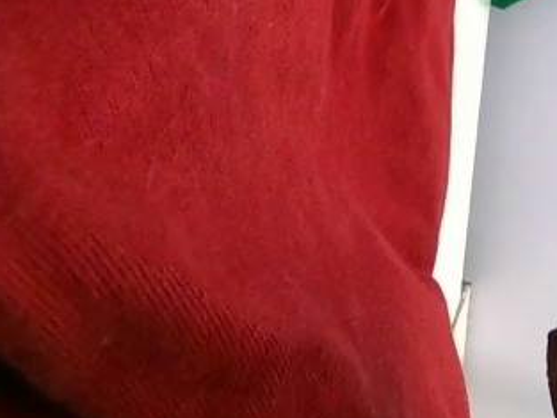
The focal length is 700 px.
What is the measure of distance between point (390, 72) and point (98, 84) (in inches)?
6.26

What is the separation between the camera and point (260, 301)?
0.091 metres

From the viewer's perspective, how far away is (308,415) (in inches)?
3.62

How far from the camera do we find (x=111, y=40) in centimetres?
8.3

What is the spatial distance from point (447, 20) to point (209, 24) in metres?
0.189

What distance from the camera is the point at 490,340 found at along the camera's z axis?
2.751 feet

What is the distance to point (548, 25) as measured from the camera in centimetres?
69.2

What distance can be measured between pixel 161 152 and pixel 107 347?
0.085ft

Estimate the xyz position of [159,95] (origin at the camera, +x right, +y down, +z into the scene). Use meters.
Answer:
(-0.014, -0.014, 0.089)

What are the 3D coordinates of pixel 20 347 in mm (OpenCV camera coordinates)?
(-24, 13, 68)

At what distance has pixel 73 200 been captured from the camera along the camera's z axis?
0.071m

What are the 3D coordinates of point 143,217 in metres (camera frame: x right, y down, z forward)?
(-0.014, 0.001, 0.078)

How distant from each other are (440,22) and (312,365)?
7.54 inches

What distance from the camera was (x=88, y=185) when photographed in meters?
0.074

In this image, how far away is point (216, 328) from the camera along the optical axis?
80 millimetres

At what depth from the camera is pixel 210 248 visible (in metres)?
0.088

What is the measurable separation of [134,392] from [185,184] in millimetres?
27
